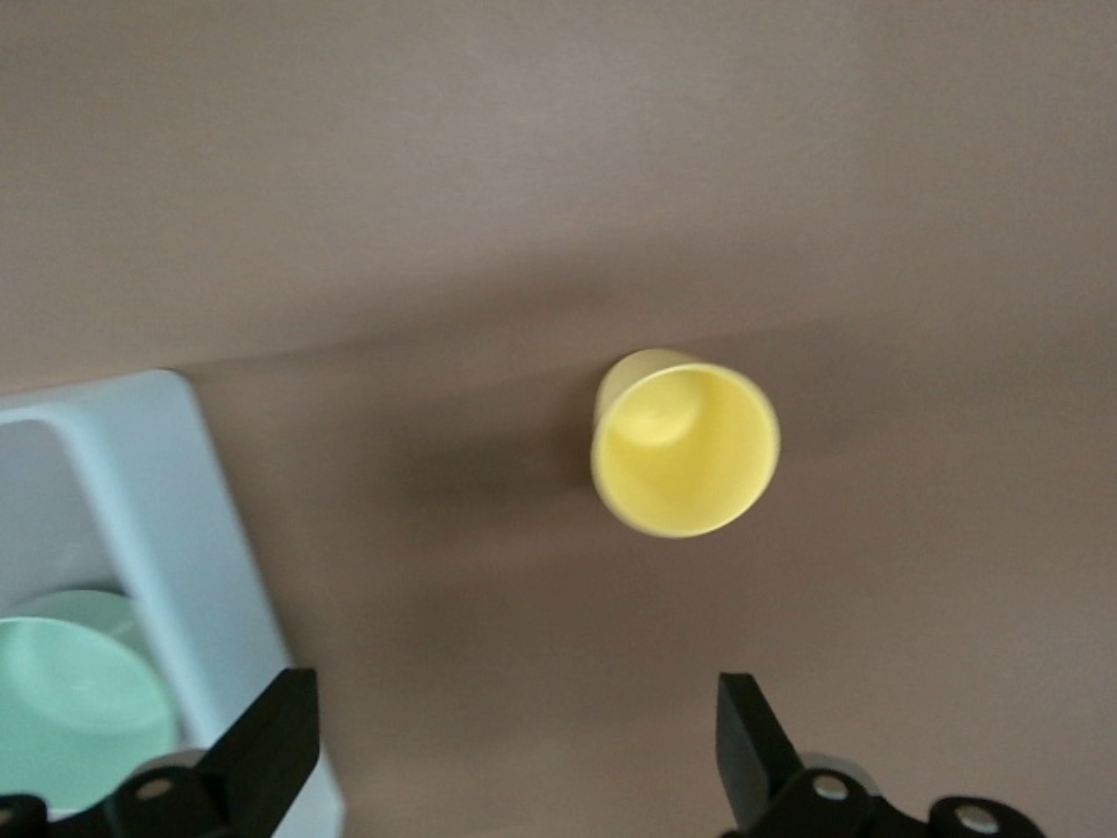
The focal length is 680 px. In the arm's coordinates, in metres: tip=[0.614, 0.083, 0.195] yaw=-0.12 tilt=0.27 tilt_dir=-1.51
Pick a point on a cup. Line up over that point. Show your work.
Cup: pixel (685, 454)
Where the gripper would land: (523, 409)
Gap right in the picture ≈ 0.083 m
Gap up in the picture ≈ -0.021 m
Picture right, in the arm's axes = (cos(yaw), sin(yaw)) = (cos(-0.12), sin(-0.12)) = (0.993, -0.120)
Picture up, in the arm's axes = (-sin(yaw), cos(yaw)) = (0.120, 0.993)
Move = gap right × picture right + gap up × picture up = 0.083 × (0.993, -0.120) + (-0.021) × (0.120, 0.993) = (0.080, -0.031) m
Target = tip + move = (0.614, 0.083) + (0.080, -0.031) = (0.694, 0.052) m
Distance to move = √(0.080² + (-0.031)²) = 0.086 m
Lined up already (within 0.02 m)? 0.086 ≥ 0.02, so no
